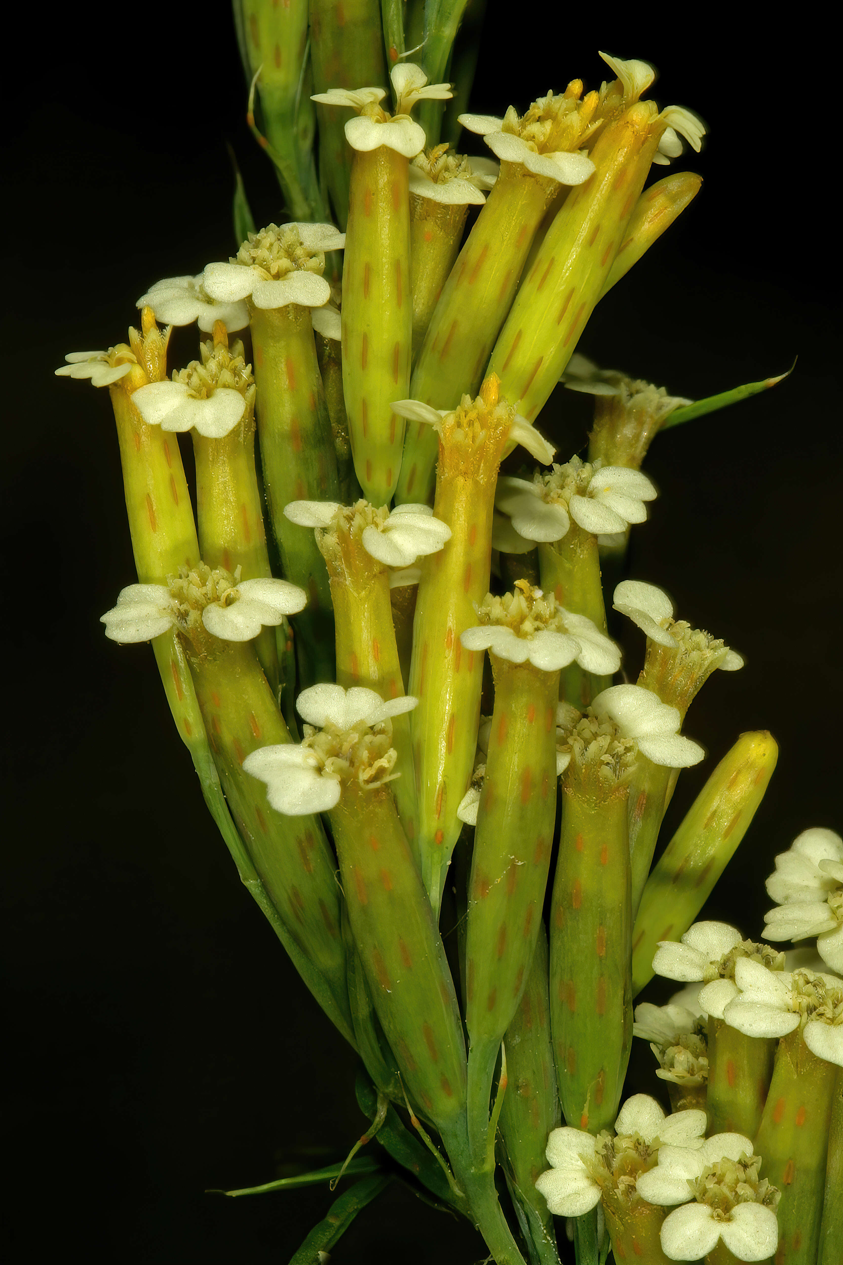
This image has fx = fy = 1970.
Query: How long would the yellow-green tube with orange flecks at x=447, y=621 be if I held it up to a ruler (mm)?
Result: 12
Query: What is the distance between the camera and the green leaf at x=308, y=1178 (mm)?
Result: 47
